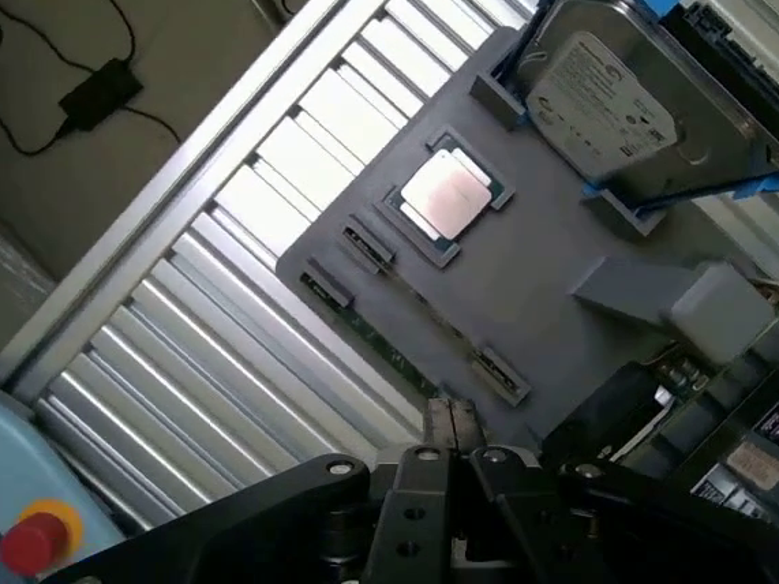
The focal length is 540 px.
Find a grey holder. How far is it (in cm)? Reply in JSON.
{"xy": [545, 270], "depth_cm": 32.6}
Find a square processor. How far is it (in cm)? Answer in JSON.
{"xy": [445, 194], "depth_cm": 31.1}
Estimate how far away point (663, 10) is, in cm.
16.8
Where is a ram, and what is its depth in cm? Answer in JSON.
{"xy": [389, 349], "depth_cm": 31.9}
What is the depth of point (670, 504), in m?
0.09
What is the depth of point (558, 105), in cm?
26.8
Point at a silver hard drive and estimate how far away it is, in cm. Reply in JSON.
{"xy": [640, 93], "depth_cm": 20.6}
